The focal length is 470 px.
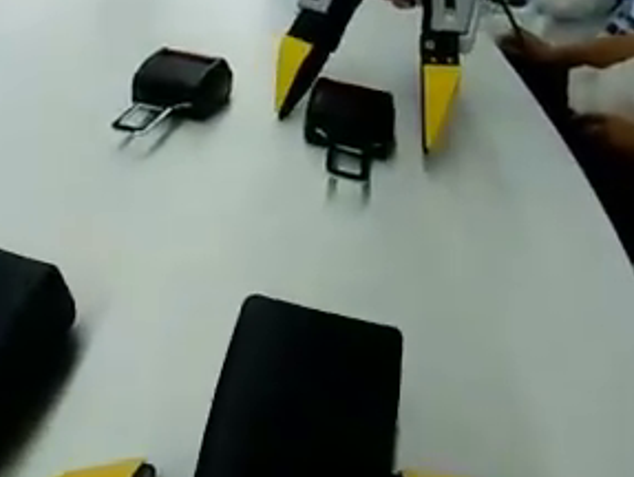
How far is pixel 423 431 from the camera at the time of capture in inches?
5.87

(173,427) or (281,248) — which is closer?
(173,427)

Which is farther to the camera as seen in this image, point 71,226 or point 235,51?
point 235,51

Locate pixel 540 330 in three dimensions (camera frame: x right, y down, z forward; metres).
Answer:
(0.103, 0.040, 0.195)

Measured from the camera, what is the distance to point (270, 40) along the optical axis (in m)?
0.392

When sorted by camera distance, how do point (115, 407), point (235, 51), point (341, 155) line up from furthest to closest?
1. point (235, 51)
2. point (341, 155)
3. point (115, 407)

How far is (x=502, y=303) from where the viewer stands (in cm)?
20.3

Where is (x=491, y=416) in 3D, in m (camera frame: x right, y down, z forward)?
(0.066, 0.065, 0.158)

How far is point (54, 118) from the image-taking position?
0.808 ft

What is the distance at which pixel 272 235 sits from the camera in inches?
8.08

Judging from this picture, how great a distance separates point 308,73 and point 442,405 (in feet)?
0.676

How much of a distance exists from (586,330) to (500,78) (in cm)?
33.8

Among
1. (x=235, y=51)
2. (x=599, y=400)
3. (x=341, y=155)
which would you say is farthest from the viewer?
(x=235, y=51)

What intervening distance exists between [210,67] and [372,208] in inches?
5.00

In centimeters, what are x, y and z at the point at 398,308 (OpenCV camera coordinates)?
(3.4, 2.8, 18.9)

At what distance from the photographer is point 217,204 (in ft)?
0.701

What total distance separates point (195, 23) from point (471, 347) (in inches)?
15.01

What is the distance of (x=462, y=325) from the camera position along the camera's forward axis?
7.41 inches

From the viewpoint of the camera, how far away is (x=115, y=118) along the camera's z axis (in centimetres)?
25.6

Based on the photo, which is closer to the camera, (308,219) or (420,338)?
(420,338)

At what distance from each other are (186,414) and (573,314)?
18.5 cm

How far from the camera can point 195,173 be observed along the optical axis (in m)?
0.228

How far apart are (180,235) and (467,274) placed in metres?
0.131
